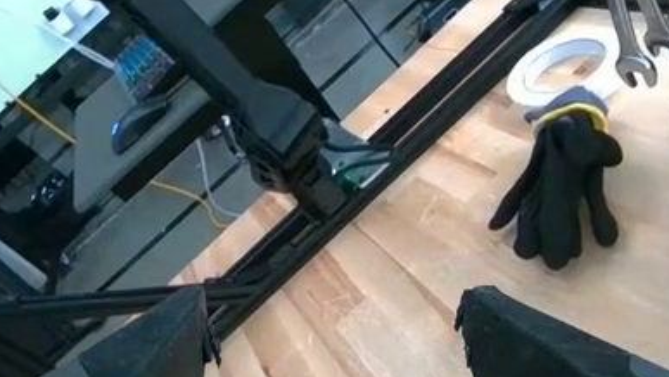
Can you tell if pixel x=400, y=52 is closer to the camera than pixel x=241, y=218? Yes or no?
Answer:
no
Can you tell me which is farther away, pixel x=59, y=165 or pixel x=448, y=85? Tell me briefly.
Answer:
Pixel x=59, y=165.
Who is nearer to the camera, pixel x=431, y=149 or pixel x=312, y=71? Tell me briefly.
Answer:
Pixel x=431, y=149 is the nearer one.
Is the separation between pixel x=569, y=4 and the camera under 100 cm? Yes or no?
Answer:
yes
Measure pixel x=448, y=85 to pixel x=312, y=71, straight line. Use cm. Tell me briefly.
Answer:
My estimate is 241.3 cm.
